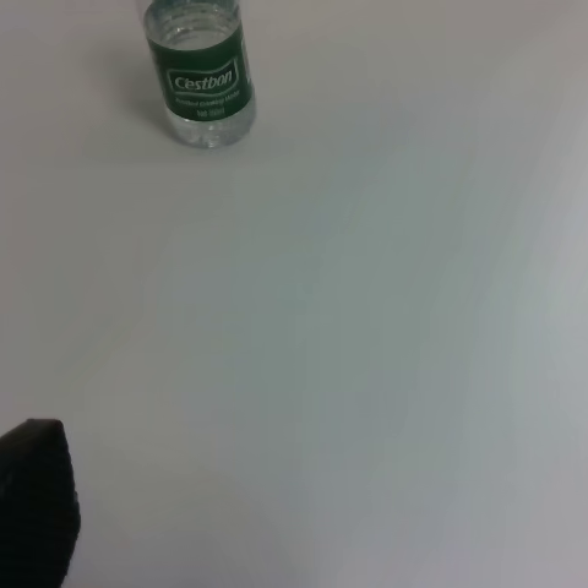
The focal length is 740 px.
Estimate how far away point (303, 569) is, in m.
0.33
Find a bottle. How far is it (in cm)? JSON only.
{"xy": [200, 75], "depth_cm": 43.7}
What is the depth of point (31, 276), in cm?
41.1
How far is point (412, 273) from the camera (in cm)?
43.0
